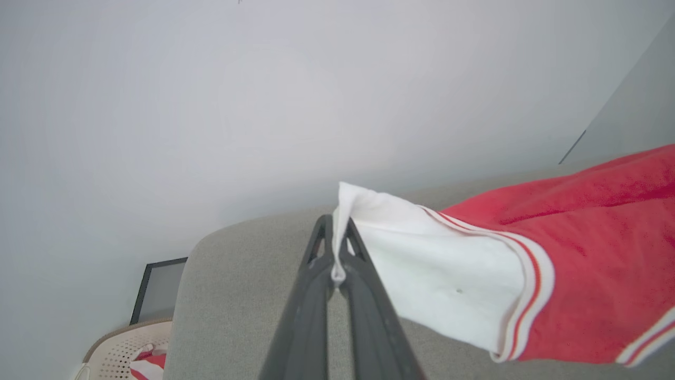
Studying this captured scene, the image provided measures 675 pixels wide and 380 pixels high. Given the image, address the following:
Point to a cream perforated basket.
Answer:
(114, 359)

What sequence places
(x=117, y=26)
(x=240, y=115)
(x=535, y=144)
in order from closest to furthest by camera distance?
(x=117, y=26)
(x=240, y=115)
(x=535, y=144)

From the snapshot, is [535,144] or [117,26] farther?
[535,144]

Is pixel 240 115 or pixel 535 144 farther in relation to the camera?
pixel 535 144

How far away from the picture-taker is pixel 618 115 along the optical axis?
584 mm

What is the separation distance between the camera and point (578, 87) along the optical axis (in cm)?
51.5

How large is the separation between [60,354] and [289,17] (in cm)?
89.3

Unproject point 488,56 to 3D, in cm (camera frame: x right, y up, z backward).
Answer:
(26.7, 22.5, -44.6)

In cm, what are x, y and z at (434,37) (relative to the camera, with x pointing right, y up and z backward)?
(15.7, 23.7, -41.0)

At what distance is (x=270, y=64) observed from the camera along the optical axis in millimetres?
411

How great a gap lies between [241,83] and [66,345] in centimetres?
76.6

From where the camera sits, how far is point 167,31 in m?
0.357

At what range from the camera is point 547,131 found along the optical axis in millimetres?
599

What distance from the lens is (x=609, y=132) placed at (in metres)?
0.624

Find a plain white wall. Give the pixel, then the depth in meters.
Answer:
(211,105), 0.456 meters

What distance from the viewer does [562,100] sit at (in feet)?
1.758

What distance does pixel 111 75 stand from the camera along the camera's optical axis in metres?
0.394

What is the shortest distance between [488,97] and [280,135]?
0.422 meters

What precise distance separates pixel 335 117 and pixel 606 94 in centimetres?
59.8
